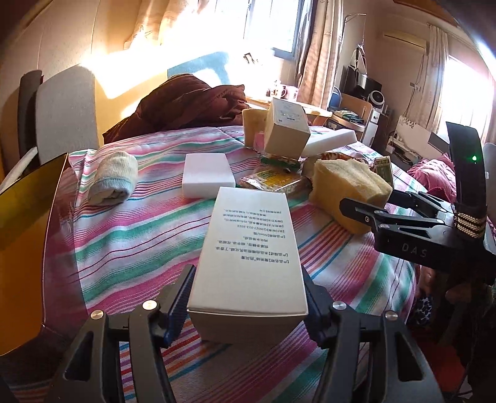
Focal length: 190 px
The cloth @ <116, 177> and the box @ <247, 295> are one hundred eighty-three millimetres apart.
The span of the box @ <247, 295> from edge to edge is fifty millimetres.
The distance between the lens and the box @ <247, 295> is seventy-six millimetres.
The range from the camera to the cloth @ <116, 177> is one hundred sixty-eight millimetres.
